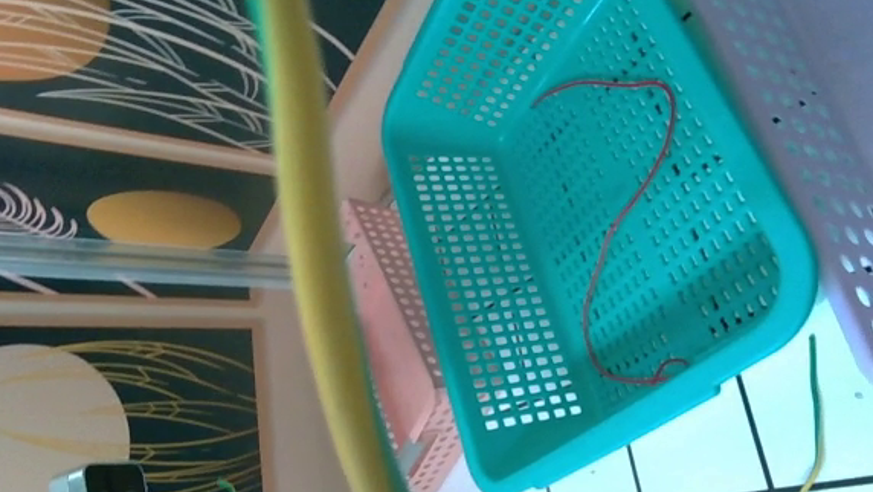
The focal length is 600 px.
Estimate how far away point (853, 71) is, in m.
0.302
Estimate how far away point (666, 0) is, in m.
0.275
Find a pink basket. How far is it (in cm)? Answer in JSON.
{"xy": [408, 381], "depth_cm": 58.6}
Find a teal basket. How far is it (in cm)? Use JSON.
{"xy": [510, 187], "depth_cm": 53.4}
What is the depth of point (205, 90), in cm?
57.0
